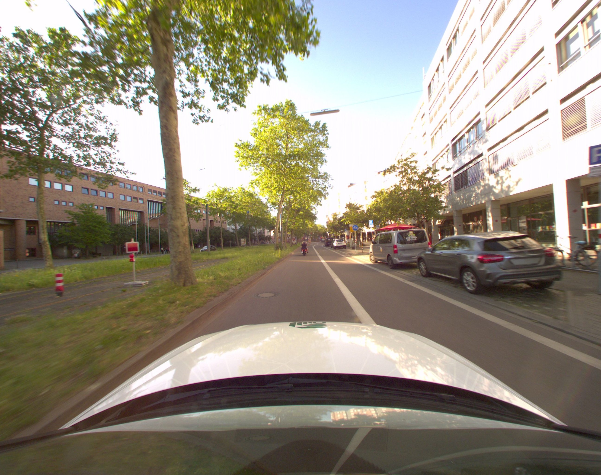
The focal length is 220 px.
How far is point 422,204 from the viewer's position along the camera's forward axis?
19808 mm

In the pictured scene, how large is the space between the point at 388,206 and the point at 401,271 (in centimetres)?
1073

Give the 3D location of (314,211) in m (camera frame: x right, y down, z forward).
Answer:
(2.07, -5.25, 48.61)

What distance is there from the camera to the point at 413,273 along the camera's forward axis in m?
9.65

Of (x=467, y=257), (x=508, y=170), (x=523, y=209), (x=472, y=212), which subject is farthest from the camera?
(x=472, y=212)

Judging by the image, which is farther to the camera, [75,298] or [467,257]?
[75,298]

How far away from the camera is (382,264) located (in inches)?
523

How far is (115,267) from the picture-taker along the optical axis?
1558 centimetres

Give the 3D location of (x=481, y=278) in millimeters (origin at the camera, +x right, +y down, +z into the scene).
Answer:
(4261, 1013, 5419)

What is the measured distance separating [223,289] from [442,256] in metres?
6.67

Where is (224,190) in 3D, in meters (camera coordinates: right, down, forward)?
(-14.40, -8.04, 40.32)

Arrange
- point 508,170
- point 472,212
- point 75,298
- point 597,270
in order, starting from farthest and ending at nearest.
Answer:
point 472,212, point 508,170, point 75,298, point 597,270

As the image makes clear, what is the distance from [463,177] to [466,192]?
5.96 feet

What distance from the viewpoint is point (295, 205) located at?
1530 inches

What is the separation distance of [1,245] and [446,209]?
4455 centimetres

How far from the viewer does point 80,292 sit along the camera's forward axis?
28.4 feet

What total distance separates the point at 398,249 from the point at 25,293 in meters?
15.8

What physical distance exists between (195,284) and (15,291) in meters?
9.57

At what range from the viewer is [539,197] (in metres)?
15.6

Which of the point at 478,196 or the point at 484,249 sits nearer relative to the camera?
the point at 484,249

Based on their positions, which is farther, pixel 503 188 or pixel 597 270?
pixel 503 188

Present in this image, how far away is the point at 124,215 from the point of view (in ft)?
213

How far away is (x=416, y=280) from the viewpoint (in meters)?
8.02
